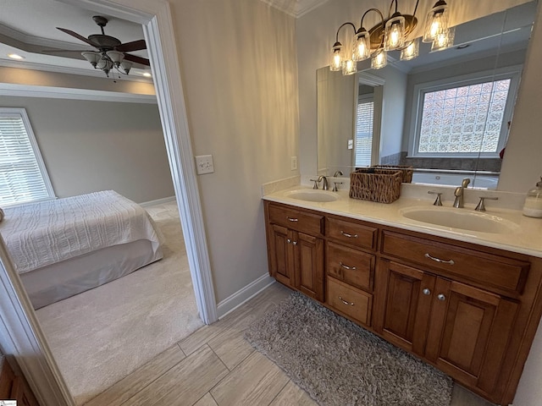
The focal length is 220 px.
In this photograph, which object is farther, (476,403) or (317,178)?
(317,178)

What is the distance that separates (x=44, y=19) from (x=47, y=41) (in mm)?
645

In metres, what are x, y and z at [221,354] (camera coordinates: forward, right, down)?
(1.46, -0.33, 1.01)

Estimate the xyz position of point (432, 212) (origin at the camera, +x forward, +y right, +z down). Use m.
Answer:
(1.36, 1.00, 0.06)

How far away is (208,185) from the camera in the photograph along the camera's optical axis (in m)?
1.54

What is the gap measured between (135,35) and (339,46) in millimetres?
2397

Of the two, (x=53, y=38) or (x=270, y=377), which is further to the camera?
(x=53, y=38)

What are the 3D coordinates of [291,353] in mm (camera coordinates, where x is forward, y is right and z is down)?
(1414, 134, 976)

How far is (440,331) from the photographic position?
3.69ft

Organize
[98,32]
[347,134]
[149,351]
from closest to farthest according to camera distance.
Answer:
[149,351] < [347,134] < [98,32]

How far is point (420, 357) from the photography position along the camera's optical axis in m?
1.23

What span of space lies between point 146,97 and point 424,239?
490cm

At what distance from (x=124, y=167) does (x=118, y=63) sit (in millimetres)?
2826

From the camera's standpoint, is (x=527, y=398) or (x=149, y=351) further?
(x=149, y=351)

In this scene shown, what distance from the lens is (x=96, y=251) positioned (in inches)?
87.5

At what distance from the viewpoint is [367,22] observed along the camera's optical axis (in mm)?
1514

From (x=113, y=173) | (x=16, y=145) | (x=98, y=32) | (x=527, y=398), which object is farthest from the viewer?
(x=113, y=173)

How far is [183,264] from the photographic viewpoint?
2.59 metres

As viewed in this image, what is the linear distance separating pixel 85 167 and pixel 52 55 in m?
2.09

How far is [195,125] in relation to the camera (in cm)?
140

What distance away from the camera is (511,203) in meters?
1.23

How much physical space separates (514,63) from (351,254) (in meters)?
1.33

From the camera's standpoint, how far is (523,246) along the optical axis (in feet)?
2.78
